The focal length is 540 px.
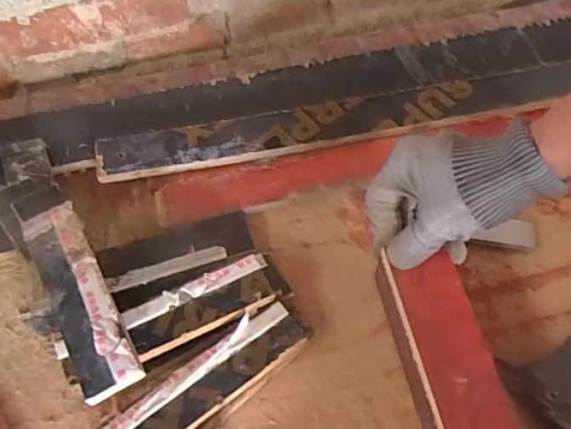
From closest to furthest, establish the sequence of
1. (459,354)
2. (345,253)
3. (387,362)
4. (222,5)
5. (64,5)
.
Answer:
(459,354), (387,362), (345,253), (64,5), (222,5)

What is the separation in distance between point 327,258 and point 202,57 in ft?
0.977

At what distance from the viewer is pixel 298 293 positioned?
46.1 cm

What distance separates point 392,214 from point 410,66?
240 millimetres

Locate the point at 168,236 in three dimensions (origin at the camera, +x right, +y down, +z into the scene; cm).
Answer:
(-10.3, 1.9, 47.6)

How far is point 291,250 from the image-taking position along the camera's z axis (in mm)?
480

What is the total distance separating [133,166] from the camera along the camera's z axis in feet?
1.637

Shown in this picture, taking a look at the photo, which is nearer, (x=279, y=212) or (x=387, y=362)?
(x=387, y=362)

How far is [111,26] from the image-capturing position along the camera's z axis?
56.6 centimetres

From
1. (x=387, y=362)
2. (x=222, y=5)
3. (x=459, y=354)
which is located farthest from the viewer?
(x=222, y=5)

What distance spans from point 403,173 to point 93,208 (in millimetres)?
290

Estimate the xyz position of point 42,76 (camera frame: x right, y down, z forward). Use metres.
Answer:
(-0.267, -0.151, 0.597)

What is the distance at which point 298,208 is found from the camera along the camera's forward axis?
502mm

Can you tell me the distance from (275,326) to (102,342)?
12.8 cm

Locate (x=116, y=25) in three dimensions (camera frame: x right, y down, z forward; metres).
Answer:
(-0.177, -0.198, 0.568)

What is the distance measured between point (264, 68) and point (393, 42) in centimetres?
15.3

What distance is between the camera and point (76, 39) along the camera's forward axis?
57.0 centimetres

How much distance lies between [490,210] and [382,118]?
7.91 inches

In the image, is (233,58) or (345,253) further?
(233,58)

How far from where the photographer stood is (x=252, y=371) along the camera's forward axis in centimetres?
40.4

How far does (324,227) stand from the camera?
0.497 metres

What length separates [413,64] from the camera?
0.580 m

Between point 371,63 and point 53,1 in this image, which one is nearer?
point 53,1
